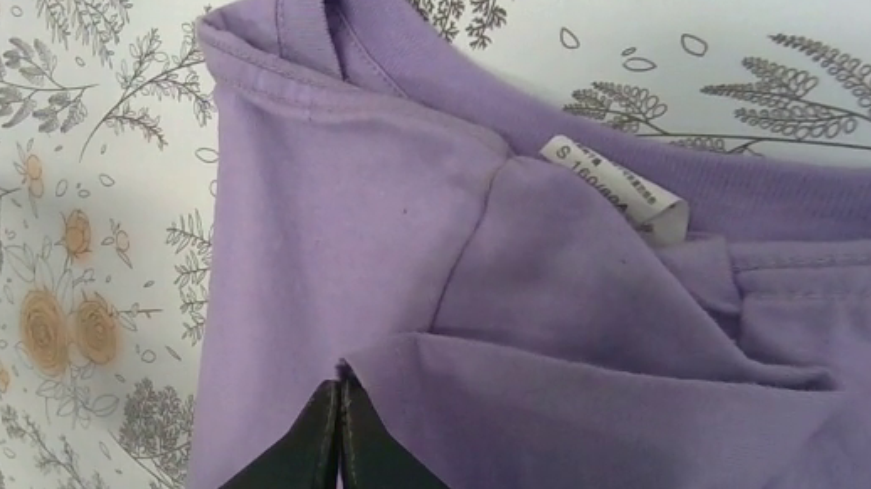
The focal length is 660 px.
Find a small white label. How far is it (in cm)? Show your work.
Position in the image: (656, 212)
Edges: (541, 150), (686, 233)
Size in pixels = √((686 - 541)² + (233 - 150)²) = 167 px
Real size ≈ 3.2 cm
Depth = focal length × real size / size in pixels = 660 × 3.2 / 167 = 12.6 cm
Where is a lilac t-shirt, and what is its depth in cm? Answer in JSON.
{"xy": [559, 362], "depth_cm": 13.2}
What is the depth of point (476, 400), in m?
0.145
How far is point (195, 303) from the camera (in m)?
0.226
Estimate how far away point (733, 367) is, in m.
0.116
